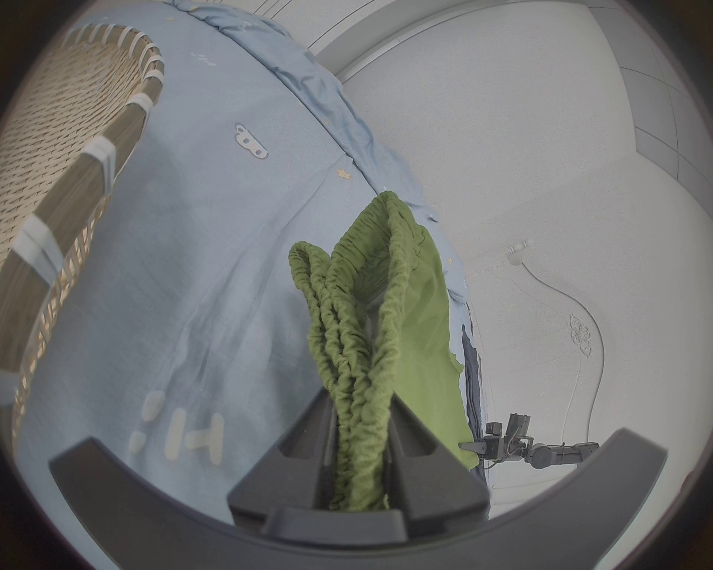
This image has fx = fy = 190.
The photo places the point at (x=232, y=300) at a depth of 10.7 centimetres.
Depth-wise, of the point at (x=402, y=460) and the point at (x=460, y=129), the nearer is the point at (x=402, y=460).
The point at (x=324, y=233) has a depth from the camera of 21.4 centimetres.
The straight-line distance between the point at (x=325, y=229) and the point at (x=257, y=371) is 16.6 centimetres.
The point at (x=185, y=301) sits 8.3 centimetres from the camera.
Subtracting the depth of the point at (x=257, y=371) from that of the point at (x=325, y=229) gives 11.4 centimetres.
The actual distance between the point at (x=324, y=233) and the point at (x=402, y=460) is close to 20.9 centimetres.
